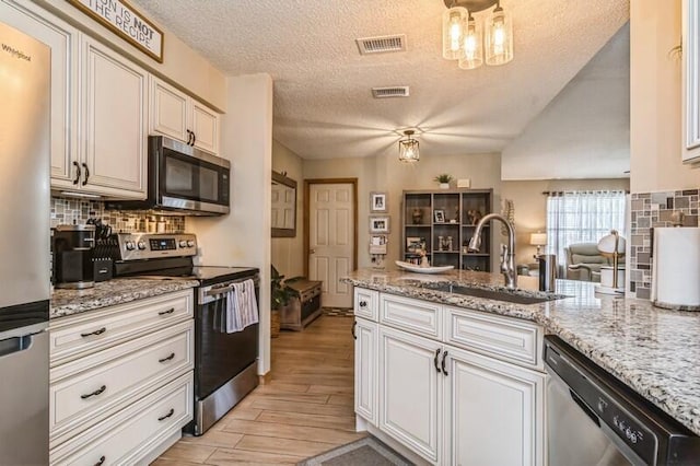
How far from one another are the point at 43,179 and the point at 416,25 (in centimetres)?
209

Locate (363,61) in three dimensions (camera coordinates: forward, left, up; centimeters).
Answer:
(288, -10, 125)

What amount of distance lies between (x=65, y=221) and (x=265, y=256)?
4.31 ft

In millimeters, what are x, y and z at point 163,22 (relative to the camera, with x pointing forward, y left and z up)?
(2363, 1119, 1263)

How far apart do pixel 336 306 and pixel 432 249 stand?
1.75 m

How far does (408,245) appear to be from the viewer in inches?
232

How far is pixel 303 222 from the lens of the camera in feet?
20.6

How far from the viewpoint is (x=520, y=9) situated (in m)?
2.20

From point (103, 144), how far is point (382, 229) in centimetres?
423

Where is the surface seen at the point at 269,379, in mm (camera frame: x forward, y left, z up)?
(3158, 645, -1171)

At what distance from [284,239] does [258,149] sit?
98.0 inches

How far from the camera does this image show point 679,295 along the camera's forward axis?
4.44ft

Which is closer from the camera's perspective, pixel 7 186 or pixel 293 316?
pixel 7 186

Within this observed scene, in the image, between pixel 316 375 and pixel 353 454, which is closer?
pixel 353 454

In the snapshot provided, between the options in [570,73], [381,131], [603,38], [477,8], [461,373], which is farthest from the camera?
[381,131]

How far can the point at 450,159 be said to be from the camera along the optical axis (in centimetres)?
602

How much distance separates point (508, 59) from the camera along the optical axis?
6.40 feet

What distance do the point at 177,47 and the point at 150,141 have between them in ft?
2.25

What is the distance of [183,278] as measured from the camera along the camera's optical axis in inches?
92.0

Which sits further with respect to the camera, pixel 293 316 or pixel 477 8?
pixel 293 316

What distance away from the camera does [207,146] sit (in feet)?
9.82

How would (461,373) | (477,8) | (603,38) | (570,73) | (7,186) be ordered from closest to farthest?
1. (7,186)
2. (461,373)
3. (477,8)
4. (603,38)
5. (570,73)

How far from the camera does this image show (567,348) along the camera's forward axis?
1.13m
